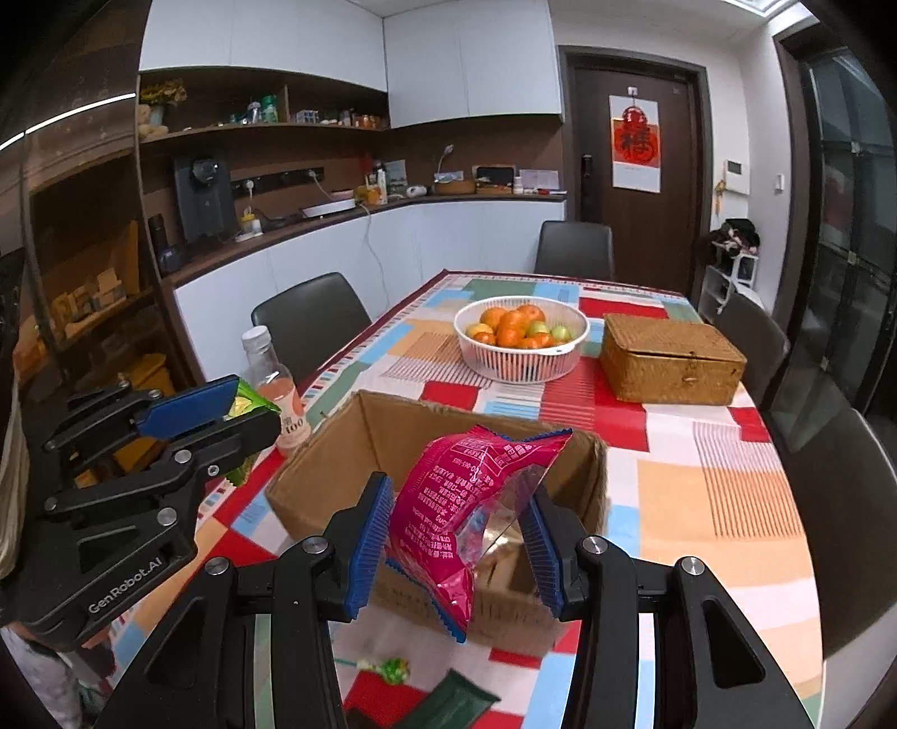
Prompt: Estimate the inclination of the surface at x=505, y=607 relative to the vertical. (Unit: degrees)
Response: 2

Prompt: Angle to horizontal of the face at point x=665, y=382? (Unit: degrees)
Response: 88

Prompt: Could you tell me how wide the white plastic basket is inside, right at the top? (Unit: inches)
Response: 10.0

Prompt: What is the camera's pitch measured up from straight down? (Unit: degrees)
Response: 60

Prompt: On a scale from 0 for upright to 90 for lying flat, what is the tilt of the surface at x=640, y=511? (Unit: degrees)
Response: 90

